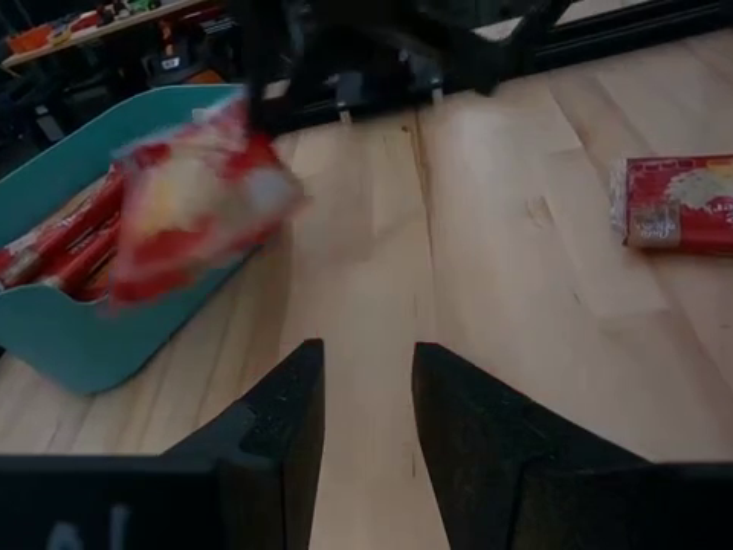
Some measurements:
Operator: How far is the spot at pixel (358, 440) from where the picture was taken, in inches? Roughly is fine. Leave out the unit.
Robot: 11
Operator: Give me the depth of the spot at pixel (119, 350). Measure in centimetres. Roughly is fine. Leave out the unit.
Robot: 34
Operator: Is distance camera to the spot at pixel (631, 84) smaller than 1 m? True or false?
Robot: true
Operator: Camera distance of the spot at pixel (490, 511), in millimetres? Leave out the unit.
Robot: 69
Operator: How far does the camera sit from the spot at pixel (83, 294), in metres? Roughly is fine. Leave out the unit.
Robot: 0.34
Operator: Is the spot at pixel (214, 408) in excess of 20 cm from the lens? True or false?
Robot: true
